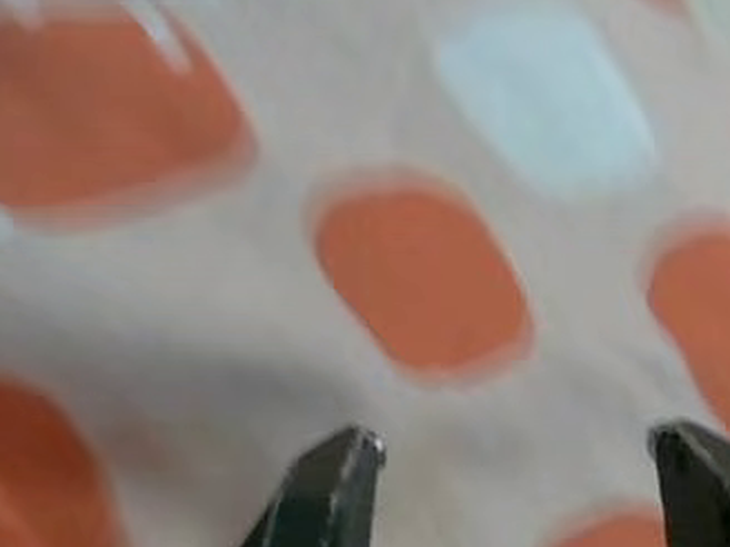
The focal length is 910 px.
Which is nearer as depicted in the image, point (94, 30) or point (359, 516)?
point (359, 516)

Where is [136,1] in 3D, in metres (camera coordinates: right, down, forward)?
(-0.046, -0.056, 0.199)

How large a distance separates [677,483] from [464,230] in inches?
3.37

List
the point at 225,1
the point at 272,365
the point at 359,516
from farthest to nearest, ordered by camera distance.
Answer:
the point at 225,1 → the point at 272,365 → the point at 359,516

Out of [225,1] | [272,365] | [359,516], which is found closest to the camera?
[359,516]

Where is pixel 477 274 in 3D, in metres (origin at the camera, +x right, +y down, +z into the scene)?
(0.021, 0.000, 0.170)

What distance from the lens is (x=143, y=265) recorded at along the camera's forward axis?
6.22 inches

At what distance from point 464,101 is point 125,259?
0.266 feet

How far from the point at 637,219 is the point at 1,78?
4.97 inches

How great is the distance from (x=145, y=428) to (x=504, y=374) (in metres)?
0.061

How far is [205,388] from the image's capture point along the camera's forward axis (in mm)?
149

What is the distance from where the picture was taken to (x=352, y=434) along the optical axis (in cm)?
11.1

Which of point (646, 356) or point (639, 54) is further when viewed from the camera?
point (639, 54)

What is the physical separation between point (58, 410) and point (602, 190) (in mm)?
115

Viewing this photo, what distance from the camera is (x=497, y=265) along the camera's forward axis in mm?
173

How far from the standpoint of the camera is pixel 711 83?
237 mm

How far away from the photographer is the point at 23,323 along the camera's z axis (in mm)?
149

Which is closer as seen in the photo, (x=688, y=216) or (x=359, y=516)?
(x=359, y=516)

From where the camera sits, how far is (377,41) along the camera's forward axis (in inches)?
8.11

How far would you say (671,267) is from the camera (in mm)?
184

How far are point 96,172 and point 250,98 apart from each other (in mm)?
35

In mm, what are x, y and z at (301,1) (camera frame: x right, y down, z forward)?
(-13, -60, 210)

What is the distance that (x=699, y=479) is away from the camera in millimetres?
91
